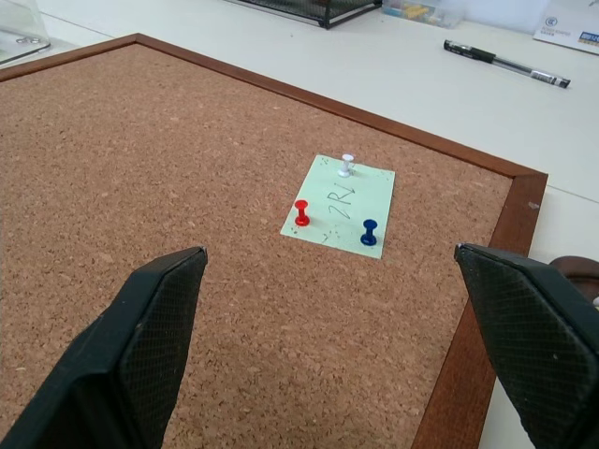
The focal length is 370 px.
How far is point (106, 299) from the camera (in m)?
0.148
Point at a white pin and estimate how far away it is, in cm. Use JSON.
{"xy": [345, 168], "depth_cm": 22.0}
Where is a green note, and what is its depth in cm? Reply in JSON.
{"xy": [339, 207], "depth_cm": 19.9}
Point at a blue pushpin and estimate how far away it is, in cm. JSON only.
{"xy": [370, 232], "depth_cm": 17.7}
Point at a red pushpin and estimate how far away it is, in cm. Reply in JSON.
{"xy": [301, 212], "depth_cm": 18.4}
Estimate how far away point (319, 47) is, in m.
0.416
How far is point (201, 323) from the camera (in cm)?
14.3
